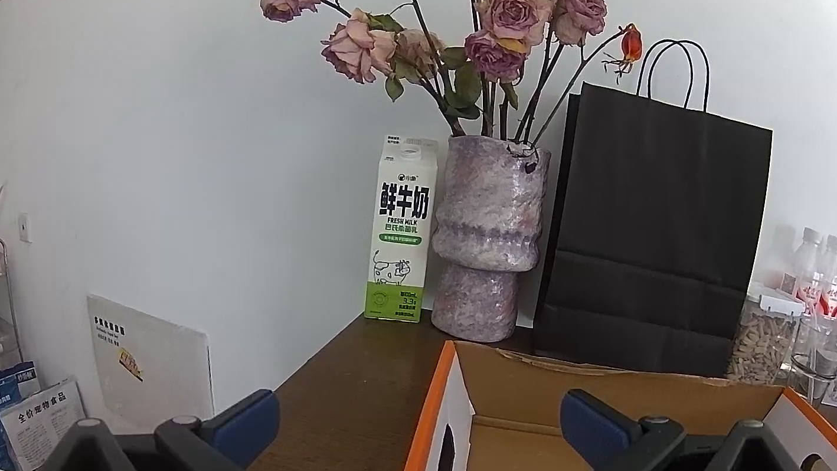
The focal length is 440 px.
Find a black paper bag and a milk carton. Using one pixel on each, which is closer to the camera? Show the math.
Black paper bag: at (655, 226), depth ≈ 46.1 cm
Milk carton: at (401, 232), depth ≈ 54.5 cm
Compare the depths: 46.1 < 54.5
Closer: black paper bag
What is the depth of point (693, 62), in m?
0.483
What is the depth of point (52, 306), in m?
0.937
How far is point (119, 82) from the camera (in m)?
0.718
